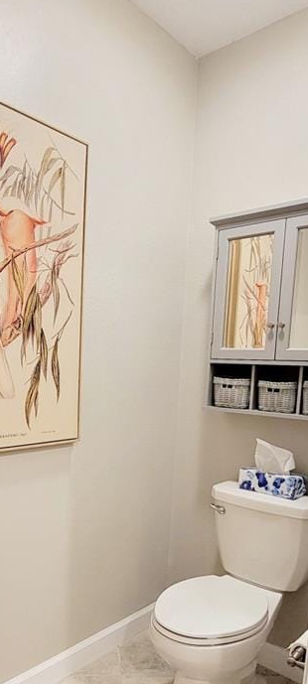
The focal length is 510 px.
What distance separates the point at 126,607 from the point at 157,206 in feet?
5.67

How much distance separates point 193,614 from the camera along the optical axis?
5.08ft

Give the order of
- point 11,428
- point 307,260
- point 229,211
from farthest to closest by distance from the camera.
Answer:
point 229,211 > point 307,260 > point 11,428

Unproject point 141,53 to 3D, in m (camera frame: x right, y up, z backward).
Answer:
(-0.06, 1.05, -2.15)

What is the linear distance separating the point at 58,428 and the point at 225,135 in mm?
1424

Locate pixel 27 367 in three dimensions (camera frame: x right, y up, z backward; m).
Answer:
(-0.41, -0.09, -1.65)

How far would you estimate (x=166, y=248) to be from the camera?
7.53 feet

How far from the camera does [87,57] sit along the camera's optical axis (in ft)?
6.33

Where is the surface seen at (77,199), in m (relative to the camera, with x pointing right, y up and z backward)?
(-0.26, 0.46, -1.83)

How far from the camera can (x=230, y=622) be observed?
4.93 ft

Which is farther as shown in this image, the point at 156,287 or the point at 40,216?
the point at 156,287

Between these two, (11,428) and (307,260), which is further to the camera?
(307,260)

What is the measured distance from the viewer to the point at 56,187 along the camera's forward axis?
5.76ft

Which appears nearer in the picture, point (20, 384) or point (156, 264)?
point (20, 384)

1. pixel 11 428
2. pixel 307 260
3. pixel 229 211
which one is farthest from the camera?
pixel 229 211

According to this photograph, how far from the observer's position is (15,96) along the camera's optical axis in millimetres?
1675

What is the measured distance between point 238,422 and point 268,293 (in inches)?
21.6

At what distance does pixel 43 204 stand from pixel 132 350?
0.68 metres

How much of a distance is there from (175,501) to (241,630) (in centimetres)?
94

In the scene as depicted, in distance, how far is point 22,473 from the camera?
1.66 metres

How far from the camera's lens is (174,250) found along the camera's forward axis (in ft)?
7.69

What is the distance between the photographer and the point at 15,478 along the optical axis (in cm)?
164

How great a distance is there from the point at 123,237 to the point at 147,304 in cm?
28
